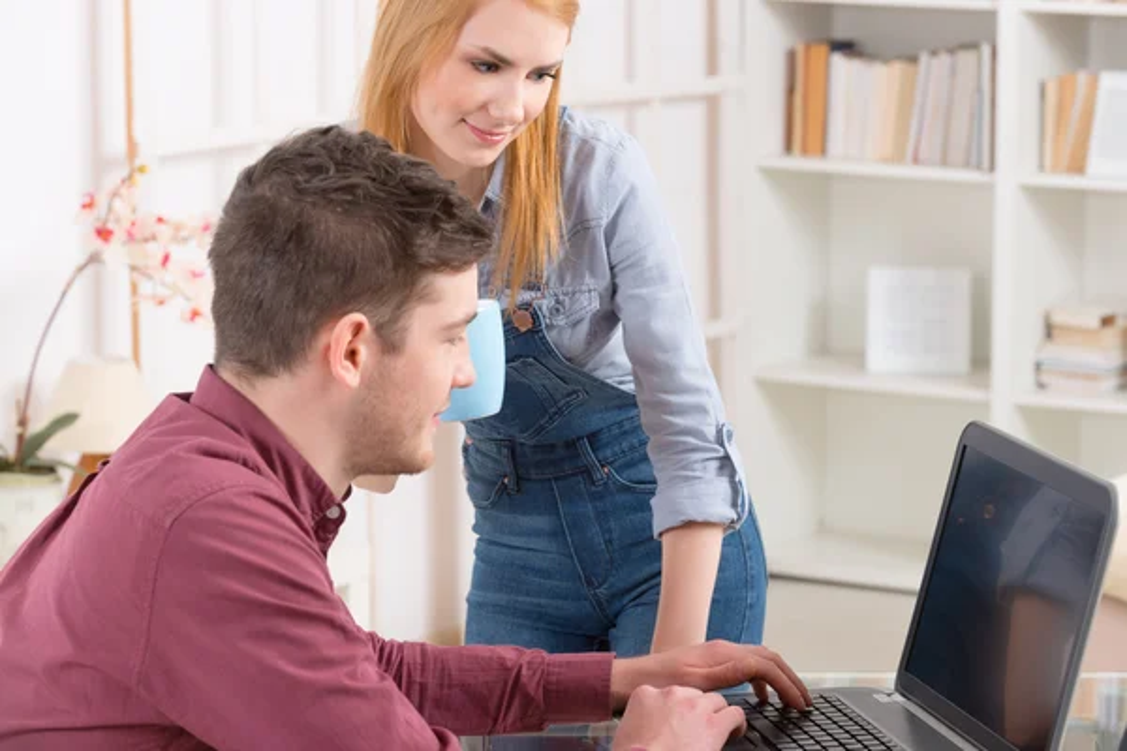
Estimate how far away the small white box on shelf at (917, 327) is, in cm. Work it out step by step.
Edge pixels: (917, 266), (917, 375)
Real size ~ 23.8 cm
Size in the image = 375 - 266 = 109 px
Focal length ~ 2970 px
Distance from the camera = focal length * real size / size in the image = 2970 * 23.8 / 109 = 648.5 cm
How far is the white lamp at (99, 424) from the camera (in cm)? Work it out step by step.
Edge pixels: (45, 451), (135, 364)
Real size ~ 20.6 cm
Size in the image = sqrt((135 - 45)**2 + (451 - 364)**2) = 125 px
Distance from the camera = focal length * real size / size in the image = 2970 * 20.6 / 125 = 489.5 cm
